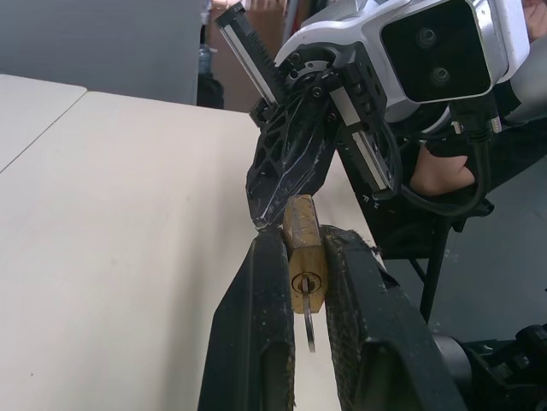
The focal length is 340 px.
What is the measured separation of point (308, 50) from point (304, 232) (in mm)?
93

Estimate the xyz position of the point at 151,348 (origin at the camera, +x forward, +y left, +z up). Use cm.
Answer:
(21.9, 7.9, -9.2)

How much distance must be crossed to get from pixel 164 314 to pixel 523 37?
0.822ft

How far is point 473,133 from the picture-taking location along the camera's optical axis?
169 millimetres

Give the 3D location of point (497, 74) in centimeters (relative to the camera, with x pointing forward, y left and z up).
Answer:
(13.3, -9.0, 5.3)

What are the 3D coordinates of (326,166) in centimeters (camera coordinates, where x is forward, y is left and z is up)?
(15.2, -2.4, 1.8)

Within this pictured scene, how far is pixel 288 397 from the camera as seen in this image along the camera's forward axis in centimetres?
6.0

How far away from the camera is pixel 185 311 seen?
24.4 centimetres

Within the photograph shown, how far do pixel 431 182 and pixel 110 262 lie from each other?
2.246ft

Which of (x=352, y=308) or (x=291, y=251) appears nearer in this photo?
(x=352, y=308)

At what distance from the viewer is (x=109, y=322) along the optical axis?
226 mm

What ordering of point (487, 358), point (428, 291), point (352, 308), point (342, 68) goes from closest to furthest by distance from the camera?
1. point (352, 308)
2. point (342, 68)
3. point (487, 358)
4. point (428, 291)

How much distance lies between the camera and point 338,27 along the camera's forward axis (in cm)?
14.3

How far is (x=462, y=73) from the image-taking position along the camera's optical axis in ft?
0.452

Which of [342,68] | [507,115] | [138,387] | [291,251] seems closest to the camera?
[291,251]

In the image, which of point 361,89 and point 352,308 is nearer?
point 352,308

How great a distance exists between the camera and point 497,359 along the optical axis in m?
0.351

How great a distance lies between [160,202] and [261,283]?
283mm

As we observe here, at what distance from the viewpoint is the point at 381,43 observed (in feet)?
0.465

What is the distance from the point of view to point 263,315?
6.2 cm

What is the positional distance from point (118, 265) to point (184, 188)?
0.379ft

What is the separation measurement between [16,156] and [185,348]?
290mm

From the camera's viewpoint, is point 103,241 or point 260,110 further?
point 103,241
